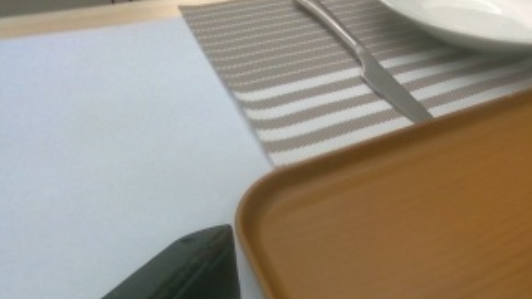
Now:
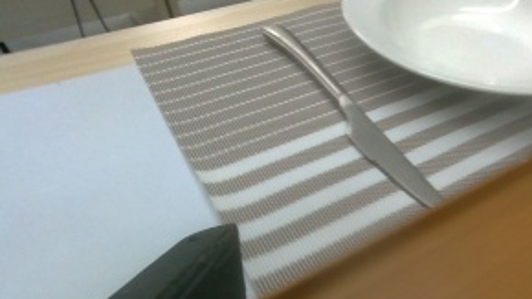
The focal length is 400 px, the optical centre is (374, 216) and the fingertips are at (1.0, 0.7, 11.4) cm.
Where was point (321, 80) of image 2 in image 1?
[340, 35]
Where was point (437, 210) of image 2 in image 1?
[426, 124]
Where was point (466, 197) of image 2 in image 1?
[458, 118]
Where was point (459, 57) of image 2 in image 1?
[462, 23]
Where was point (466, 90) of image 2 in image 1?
[466, 49]
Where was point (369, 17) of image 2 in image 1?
out of view
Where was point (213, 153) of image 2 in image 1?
[247, 81]
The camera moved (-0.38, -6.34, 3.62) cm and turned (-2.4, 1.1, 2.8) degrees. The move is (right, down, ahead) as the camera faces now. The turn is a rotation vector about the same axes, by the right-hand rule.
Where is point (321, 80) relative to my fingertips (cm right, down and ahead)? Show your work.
In image 1: (340, 35)
Lens distortion: small
Without the rotation = (340, 35) rotated by (2.4, -1.1, -2.8) degrees = (322, 16)
Disparity in y = 16 − 80 = -64 px
Pixels from centre = 16 − 216 = -200 px
Depth = (focal length × move down − pixels from centre × move ahead) / disparity = (400 × (-6.34) − (-200) × 3.62) / (-64) = (-2536 − (-724)) / (-64) = -1812 / (-64) = 28.3 cm
Right of the camera = (x − centre x) × depth / focal length = (321 − 374) × 28.3 / 400 = -3.7 cm
Down from the camera = (y − centre y) × depth / focal length = (80 − 216) × 28.3 / 400 = -9.6 cm
From the fingertips = (right, down, depth) − fingertips = (-3.7, -9.6, 28.3) − (1.0, 0.7, 11.4) = (-4.7, -10.3, 16.9) cm
If I closed now, would that point be between the fingertips? no
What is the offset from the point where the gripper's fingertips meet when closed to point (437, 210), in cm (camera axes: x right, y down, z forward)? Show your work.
In image 1: (426, 124)
Lens distortion: small
Without the rotation = (426, 124) rotated by (2.4, -1.1, -2.8) degrees = (414, 104)
Disparity in y = 104 − 210 = -106 px
Pixels from centre = 104 − 216 = -112 px
Depth = (focal length × move down − pixels from centre × move ahead) / disparity = (400 × (-6.34) − (-112) × 3.62) / (-106) = (-2536 − (-405.44)) / (-106) = -2130.56 / (-106) = 20.1 cm
Right of the camera = (x − centre x) × depth / focal length = (437 − 374) × 20.1 / 400 = 3.2 cm
Down from the camera = (y − centre y) × depth / focal length = (210 − 216) × 20.1 / 400 = -0.3 cm
From the fingertips = (right, down, depth) − fingertips = (3.2, -0.3, 20.1) − (1.0, 0.7, 11.4) = (2.2, -1.0, 8.7) cm
If I closed now, would that point be between the fingertips? no
